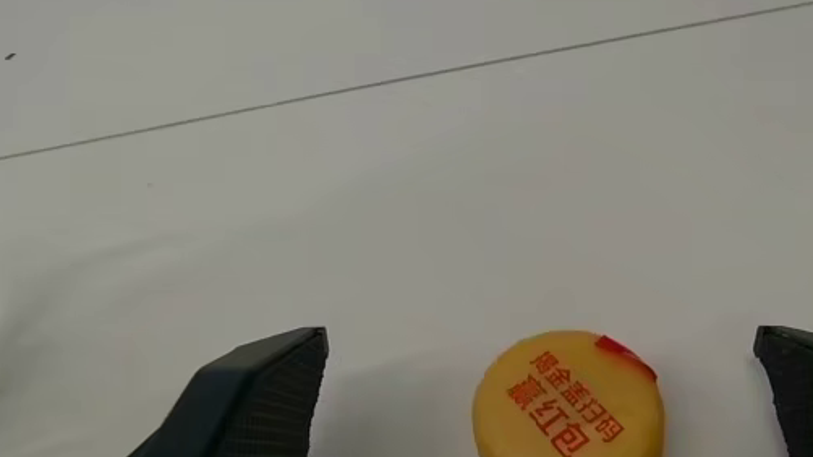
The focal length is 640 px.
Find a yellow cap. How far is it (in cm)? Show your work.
Position in the image: (569, 409)
Edges: (475, 432), (663, 432)
Size in pixels = 663 - 475 = 188 px
Real size: about 2.8 cm
Depth = focal length * real size / size in pixels = 640 * 2.8 / 188 = 9.5 cm
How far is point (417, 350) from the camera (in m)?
0.120
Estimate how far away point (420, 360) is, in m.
0.119
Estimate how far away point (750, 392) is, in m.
0.106
